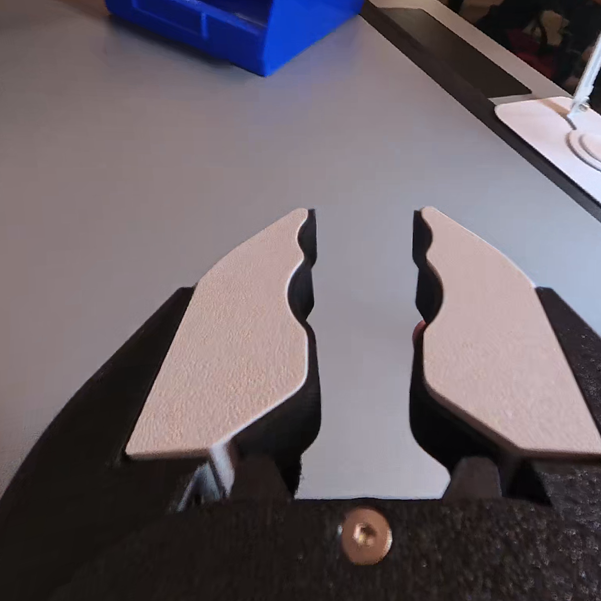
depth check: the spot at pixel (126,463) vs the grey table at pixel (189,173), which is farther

The grey table at pixel (189,173).

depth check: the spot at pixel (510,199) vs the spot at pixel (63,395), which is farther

The spot at pixel (510,199).

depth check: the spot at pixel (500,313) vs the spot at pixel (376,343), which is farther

The spot at pixel (376,343).

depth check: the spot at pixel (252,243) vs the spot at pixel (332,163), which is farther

The spot at pixel (332,163).

